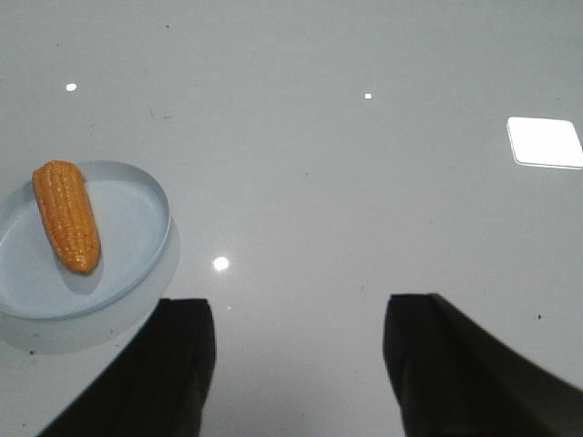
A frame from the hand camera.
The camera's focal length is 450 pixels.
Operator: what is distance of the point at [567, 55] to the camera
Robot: Roughly 63.2 cm from the viewpoint.
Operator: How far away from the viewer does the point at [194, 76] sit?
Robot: 61.7 cm from the camera.
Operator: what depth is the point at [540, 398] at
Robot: 7.1 cm or so.
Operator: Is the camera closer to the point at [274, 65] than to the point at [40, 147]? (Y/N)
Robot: N
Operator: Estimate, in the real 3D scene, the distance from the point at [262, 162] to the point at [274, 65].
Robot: 19.1 cm or so.
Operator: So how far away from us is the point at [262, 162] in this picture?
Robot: Depth: 51.1 cm.
